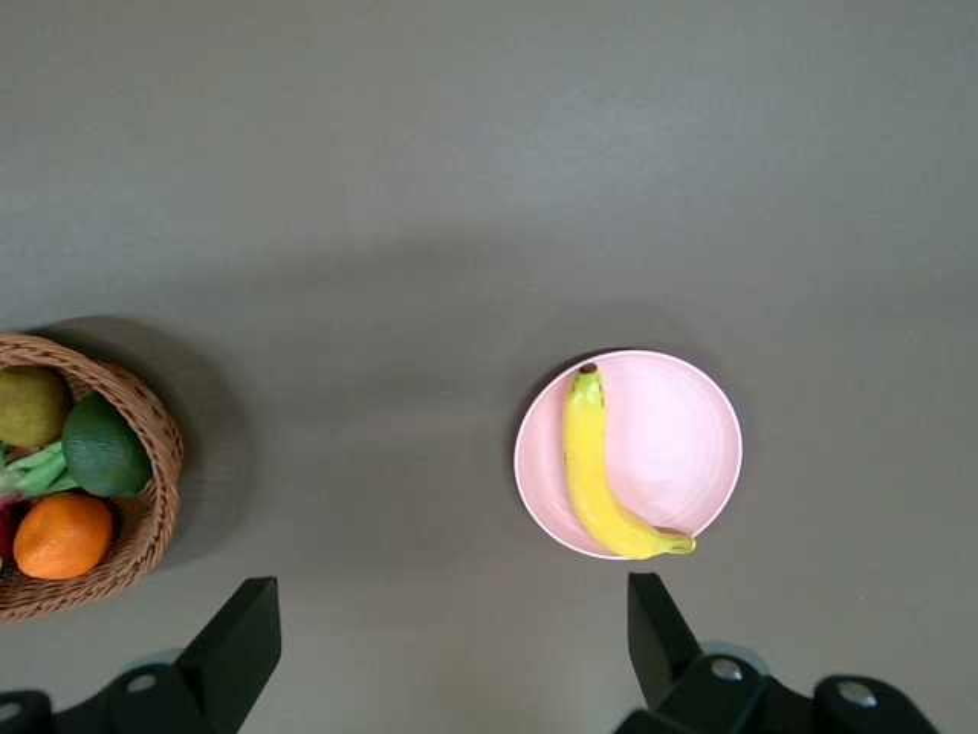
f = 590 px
What's the horizontal offset of the banana from the tool tip in this view? Roughly is fine.
Answer: Right 11 centimeters.
Tell me the along-axis distance from the gripper's tips to the pink plate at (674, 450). Roughly is fine.
Answer: About 37 centimeters.
hmm, the pink plate... left of my hand or right?
Answer: Right.
